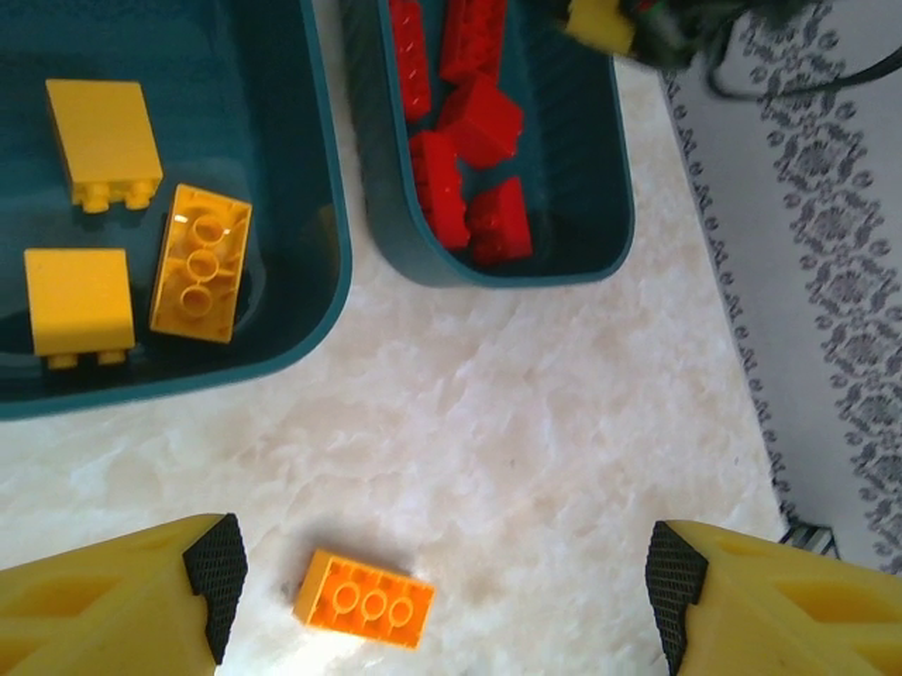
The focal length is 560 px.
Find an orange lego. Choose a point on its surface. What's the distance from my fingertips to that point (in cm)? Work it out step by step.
Where the fingertips would meet: at (446, 544), depth ≈ 9.4 cm
Orange lego: at (348, 597), depth ≈ 26.3 cm
Ahead = object depth - fingertip depth = 26.3 - 9.4 = 16.9 cm
Right of the fingertips ≈ -4.5 cm
Down from the fingertips ≈ 8.7 cm
Straight-line distance = √(ahead² + right² + down²) = √(16.9² + (-4.5)² + 8.7²) = 19.5 cm
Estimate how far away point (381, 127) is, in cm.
26.6
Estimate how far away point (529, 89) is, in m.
0.39
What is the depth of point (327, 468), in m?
0.28
